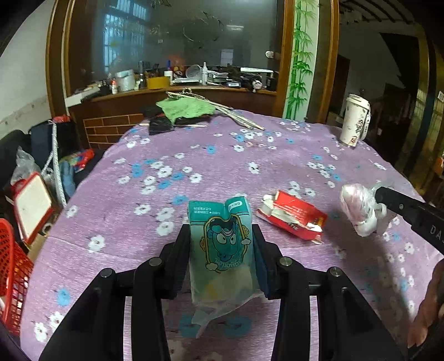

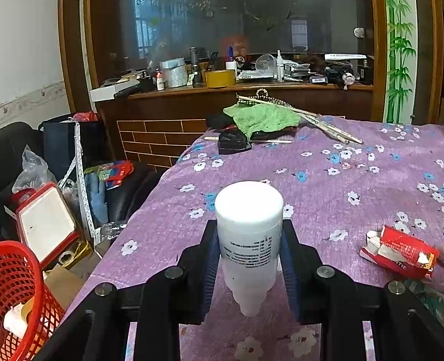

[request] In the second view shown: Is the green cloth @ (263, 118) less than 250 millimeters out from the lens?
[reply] no
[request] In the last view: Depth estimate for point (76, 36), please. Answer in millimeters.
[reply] 982
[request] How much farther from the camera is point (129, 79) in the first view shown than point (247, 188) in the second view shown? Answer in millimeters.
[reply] 550
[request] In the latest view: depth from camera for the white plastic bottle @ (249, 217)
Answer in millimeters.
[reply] 92
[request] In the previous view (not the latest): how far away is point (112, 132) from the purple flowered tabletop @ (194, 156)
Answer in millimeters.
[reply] 733
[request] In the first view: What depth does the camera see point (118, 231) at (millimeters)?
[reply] 174
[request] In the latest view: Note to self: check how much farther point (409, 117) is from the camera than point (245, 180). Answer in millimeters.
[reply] 383
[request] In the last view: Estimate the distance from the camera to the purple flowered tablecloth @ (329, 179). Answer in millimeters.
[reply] 349
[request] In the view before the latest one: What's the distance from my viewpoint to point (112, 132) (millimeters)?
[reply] 754
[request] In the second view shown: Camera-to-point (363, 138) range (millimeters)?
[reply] 471
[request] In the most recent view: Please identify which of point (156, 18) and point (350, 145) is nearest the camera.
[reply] point (350, 145)
